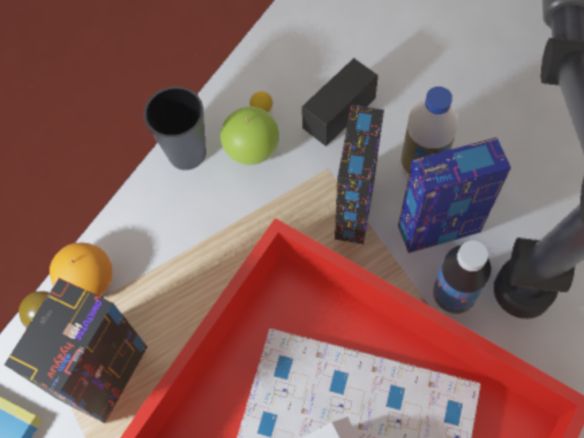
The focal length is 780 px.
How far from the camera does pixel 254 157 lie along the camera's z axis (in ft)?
3.219

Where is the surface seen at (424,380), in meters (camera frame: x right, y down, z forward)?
(0.149, 0.183, 0.882)

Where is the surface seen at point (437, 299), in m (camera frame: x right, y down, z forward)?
(0.174, 0.097, 0.931)

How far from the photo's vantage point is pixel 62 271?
35.60 inches

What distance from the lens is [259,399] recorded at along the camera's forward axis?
34.64 inches

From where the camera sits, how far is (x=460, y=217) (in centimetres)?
90.6

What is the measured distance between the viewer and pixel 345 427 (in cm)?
82.3

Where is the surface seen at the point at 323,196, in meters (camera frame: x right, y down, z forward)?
(0.040, -0.030, 1.004)

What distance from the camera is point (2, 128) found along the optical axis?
7.061 ft

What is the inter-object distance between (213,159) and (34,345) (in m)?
0.368

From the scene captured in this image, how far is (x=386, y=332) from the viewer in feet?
3.036

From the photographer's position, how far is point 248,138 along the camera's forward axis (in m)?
0.968

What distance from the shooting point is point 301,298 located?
3.104 feet

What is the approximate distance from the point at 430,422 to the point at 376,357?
9.2cm
